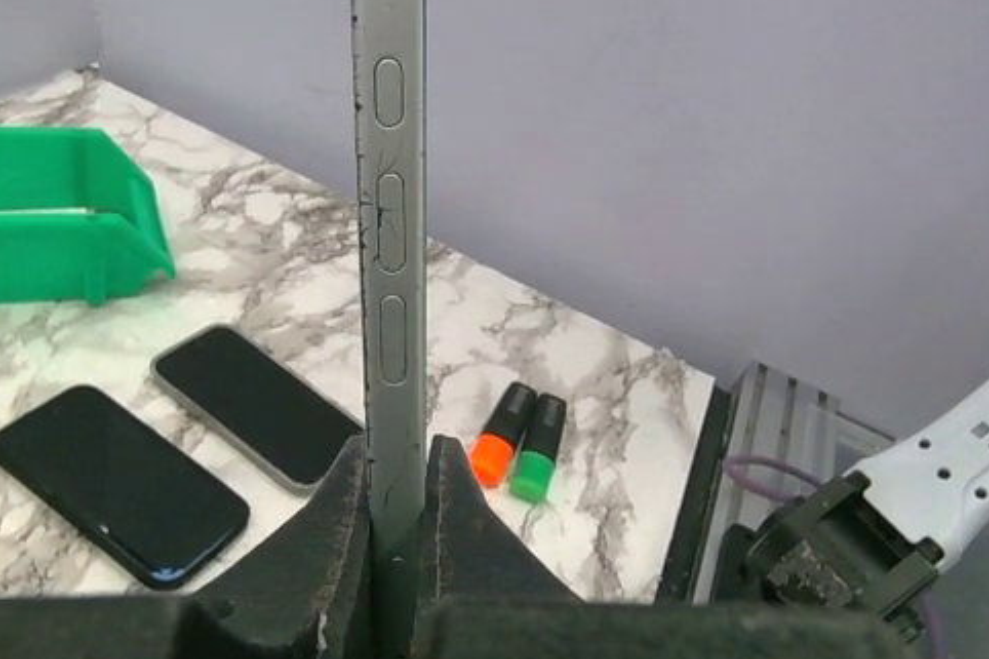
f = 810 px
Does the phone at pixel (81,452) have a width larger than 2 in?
yes
